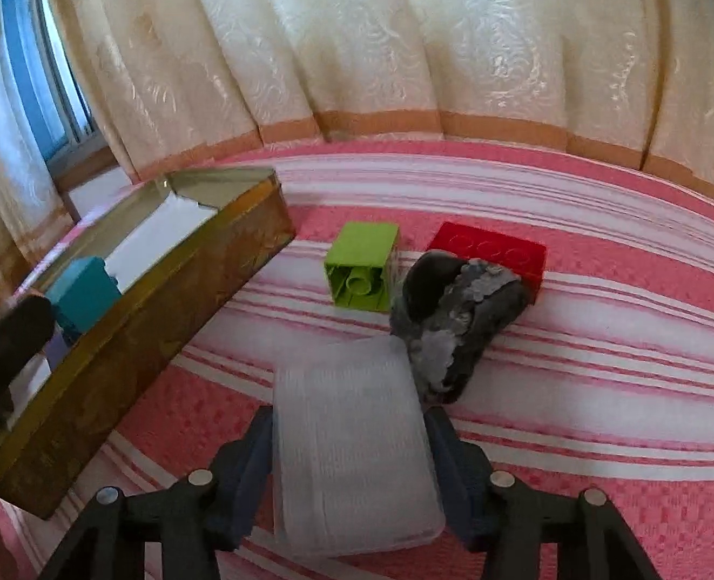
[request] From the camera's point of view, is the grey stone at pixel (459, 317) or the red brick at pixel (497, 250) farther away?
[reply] the red brick
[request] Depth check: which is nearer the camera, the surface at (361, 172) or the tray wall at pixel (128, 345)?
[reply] the tray wall at pixel (128, 345)
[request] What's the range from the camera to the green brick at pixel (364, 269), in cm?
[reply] ~16.6 cm
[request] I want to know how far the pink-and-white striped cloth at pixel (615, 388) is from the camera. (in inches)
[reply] ~4.6 in
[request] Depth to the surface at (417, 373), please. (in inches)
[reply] ~4.8 in
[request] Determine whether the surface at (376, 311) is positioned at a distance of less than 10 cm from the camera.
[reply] nope
